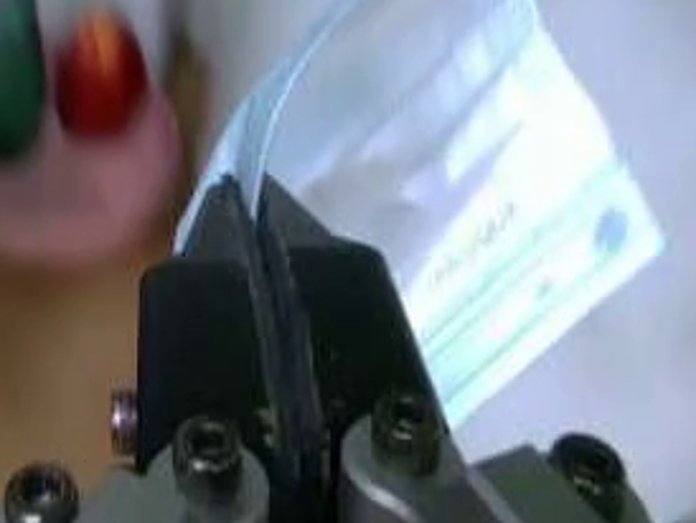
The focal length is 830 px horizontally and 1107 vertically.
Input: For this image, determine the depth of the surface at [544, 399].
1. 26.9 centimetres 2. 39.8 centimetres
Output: 2. 39.8 centimetres
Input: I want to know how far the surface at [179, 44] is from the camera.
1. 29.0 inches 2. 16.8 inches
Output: 1. 29.0 inches
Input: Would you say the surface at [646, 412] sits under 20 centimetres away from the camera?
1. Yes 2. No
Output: 2. No
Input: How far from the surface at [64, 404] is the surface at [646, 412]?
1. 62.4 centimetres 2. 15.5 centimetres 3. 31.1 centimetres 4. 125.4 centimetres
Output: 3. 31.1 centimetres
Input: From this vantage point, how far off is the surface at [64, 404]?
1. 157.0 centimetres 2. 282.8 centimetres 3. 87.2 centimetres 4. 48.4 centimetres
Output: 4. 48.4 centimetres
